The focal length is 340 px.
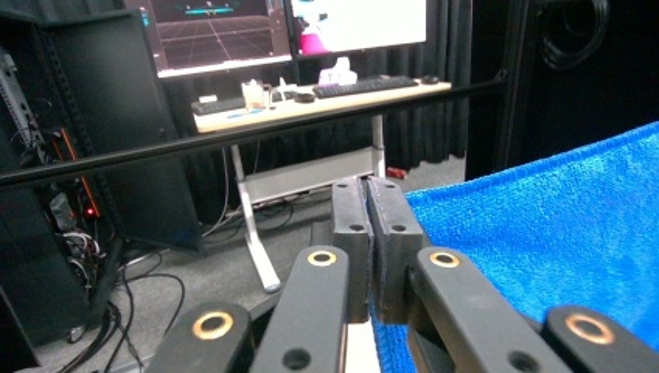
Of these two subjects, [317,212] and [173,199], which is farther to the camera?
[317,212]

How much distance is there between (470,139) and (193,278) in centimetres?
136.2

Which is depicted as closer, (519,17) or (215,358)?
(215,358)

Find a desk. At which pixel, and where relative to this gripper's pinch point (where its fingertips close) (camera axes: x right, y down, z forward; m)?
[311,106], offset (-0.074, -0.294, 1.089)

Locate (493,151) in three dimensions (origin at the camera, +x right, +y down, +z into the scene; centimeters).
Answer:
(69.9, -15.1, 143.6)

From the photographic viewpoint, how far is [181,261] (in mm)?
1671

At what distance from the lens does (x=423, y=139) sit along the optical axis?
2.478m

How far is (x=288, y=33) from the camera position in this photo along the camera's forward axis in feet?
4.850

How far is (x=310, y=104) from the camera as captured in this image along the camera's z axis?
4.060 feet

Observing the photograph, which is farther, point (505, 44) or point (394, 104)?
point (505, 44)

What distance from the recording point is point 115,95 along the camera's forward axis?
132.9 cm

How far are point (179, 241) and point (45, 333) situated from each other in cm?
54.2

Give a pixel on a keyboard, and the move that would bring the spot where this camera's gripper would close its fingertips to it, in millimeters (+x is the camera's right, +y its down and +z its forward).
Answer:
(366, 86), offset (140, -422, 1276)

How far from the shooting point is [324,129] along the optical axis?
6.861 feet

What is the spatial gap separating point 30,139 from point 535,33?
2.081 meters

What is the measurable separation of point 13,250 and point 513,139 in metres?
1.816

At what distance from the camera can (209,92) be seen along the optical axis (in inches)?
66.87

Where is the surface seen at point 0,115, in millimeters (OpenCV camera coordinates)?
(-1296, -280, 1322)

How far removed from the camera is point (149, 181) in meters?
1.455
